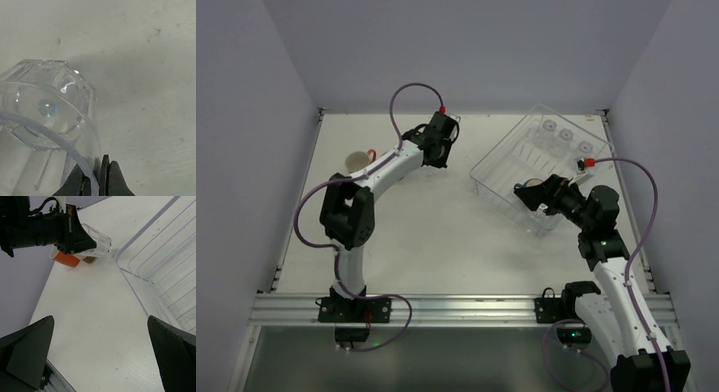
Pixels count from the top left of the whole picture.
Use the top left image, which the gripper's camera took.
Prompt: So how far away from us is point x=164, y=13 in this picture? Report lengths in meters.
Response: 0.233 m.

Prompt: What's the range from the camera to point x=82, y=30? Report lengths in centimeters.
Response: 24.5 cm.

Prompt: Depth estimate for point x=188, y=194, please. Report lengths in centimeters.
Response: 24.8 cm.

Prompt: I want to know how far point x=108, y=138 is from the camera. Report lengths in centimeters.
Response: 25.3 cm.

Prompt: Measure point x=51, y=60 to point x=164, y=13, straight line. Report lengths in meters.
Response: 0.091 m.

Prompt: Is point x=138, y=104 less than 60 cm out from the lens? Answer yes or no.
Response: Yes.

